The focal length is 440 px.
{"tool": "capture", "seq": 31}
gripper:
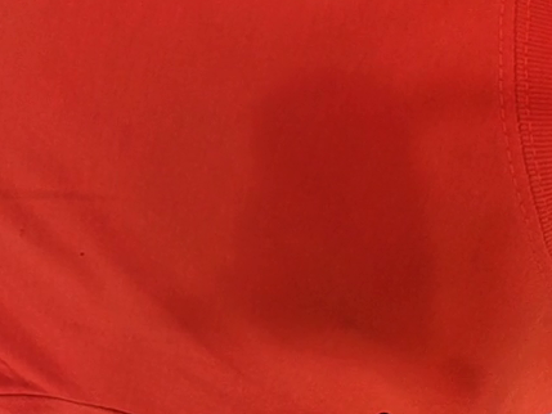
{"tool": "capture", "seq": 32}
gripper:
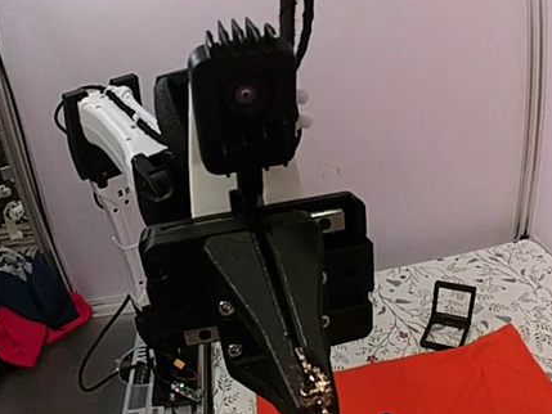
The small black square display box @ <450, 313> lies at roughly 0.709 m from the camera.
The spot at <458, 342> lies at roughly 0.637 m from the camera.
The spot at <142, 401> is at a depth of 0.609 m.
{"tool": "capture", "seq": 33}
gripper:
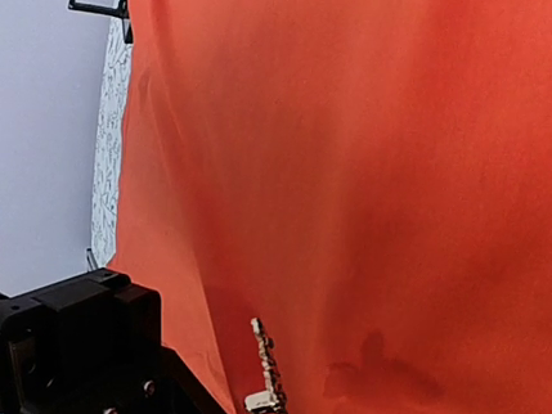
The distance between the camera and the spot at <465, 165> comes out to 0.105 m.
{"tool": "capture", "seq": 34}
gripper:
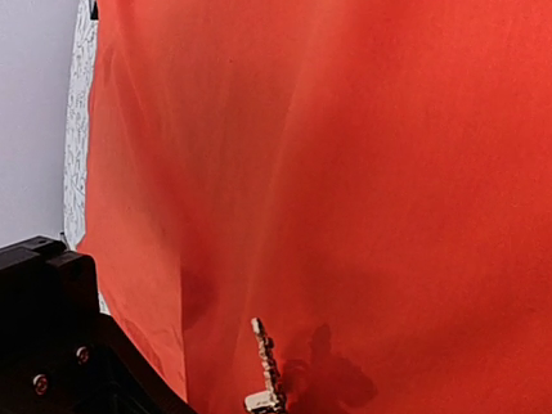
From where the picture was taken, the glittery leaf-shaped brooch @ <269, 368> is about 0.110 m away.
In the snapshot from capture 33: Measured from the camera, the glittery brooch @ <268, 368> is 0.111 m away.
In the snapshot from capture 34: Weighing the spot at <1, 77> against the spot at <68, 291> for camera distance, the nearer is the spot at <68, 291>.
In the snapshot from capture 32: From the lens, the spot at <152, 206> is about 0.302 m away.
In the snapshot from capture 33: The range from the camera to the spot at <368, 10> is 0.135 m.
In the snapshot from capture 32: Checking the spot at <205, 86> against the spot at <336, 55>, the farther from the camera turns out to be the spot at <336, 55>.
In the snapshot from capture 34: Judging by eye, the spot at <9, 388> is 0.107 m from the camera.
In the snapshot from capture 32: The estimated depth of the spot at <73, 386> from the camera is 0.644 m.
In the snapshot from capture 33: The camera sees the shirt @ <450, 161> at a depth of 0.109 m.
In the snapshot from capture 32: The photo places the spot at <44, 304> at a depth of 0.760 m.
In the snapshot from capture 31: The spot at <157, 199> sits 0.110 m from the camera.
